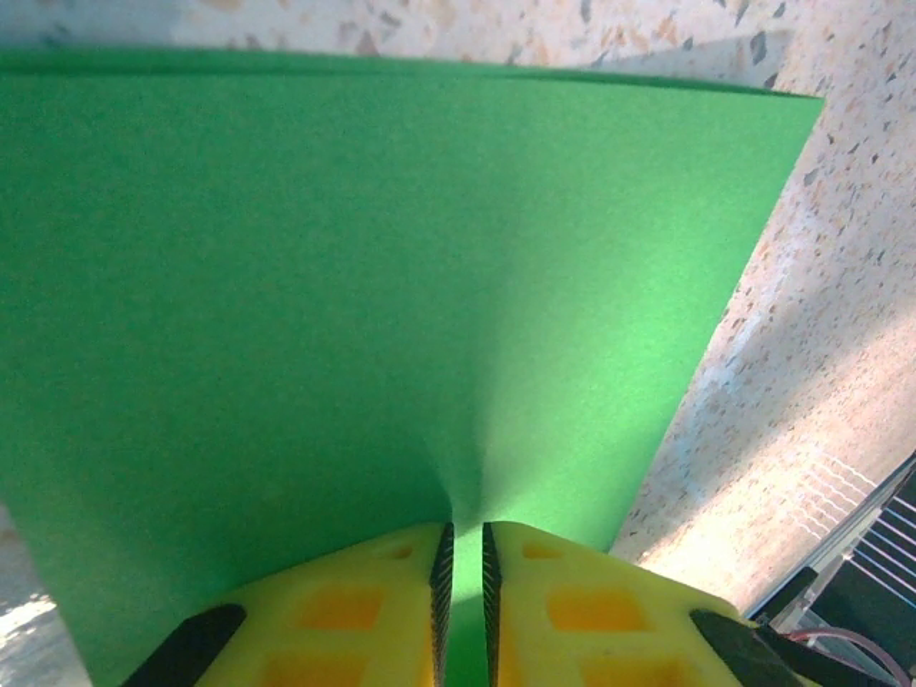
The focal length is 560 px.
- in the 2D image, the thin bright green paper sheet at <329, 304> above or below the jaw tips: above
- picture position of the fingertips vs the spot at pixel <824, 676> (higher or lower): higher
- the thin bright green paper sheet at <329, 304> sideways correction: 0.6 inches to the left
